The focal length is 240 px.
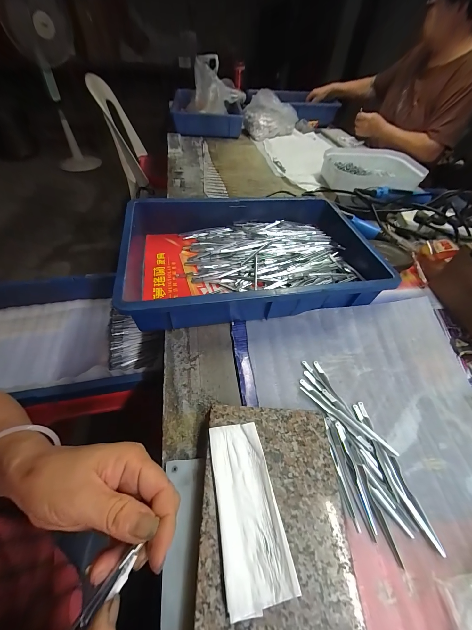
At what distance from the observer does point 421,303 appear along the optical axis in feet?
1.331

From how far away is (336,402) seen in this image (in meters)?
0.316

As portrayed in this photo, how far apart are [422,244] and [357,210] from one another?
0.188 metres

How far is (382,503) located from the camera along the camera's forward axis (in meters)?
0.256

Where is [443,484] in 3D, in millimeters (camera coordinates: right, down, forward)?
(238, 194, 276)

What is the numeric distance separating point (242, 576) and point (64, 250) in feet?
6.569

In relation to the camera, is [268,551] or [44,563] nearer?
[268,551]

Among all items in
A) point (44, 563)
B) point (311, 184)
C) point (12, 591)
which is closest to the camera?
point (12, 591)

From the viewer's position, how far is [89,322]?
56.9 cm

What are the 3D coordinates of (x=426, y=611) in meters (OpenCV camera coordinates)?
(0.168, 0.261, 0.212)

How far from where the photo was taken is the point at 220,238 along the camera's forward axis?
0.511 m

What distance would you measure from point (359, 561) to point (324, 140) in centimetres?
134.2

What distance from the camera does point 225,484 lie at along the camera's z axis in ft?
0.758

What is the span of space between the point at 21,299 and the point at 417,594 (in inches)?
32.53

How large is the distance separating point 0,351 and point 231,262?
542 millimetres

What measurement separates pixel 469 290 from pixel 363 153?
634 millimetres

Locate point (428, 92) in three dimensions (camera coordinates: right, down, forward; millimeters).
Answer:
(704, -811, 876)

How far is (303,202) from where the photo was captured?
0.541 m

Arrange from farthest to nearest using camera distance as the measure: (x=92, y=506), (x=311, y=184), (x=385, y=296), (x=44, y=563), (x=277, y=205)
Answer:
(x=311, y=184), (x=277, y=205), (x=385, y=296), (x=44, y=563), (x=92, y=506)

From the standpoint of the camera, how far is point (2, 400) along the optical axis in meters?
0.283

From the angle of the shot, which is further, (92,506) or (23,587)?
(23,587)

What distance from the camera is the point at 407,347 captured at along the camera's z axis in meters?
0.373

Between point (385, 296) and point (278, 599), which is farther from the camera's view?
point (385, 296)
